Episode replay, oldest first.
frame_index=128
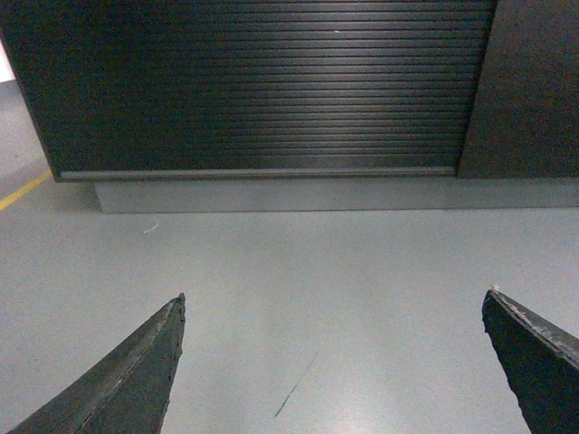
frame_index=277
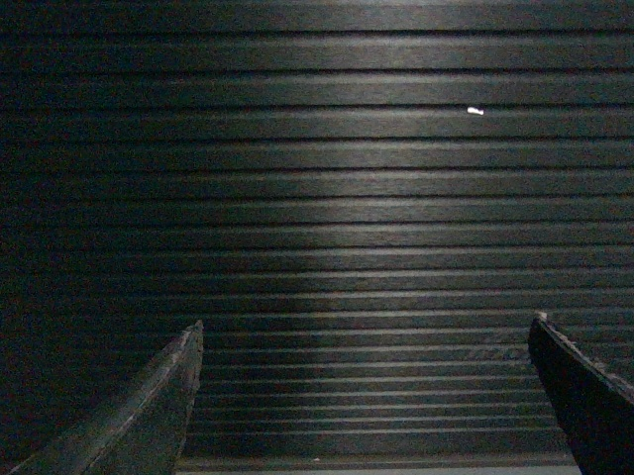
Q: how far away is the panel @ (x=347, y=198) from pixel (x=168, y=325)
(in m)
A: 0.195 meters
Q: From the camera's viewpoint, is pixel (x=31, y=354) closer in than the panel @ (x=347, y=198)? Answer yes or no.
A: no
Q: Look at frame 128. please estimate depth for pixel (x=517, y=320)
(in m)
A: Around 0.084 meters.
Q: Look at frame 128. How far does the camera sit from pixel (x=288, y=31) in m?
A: 0.973 meters from the camera.
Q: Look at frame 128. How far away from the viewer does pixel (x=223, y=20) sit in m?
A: Roughly 0.955 meters from the viewpoint.
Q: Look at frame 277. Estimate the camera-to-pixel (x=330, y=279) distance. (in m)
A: Estimated at 0.339 meters.
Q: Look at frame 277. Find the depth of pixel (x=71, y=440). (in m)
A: That's 0.065 meters.
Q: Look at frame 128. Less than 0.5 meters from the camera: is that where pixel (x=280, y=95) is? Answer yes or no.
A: no
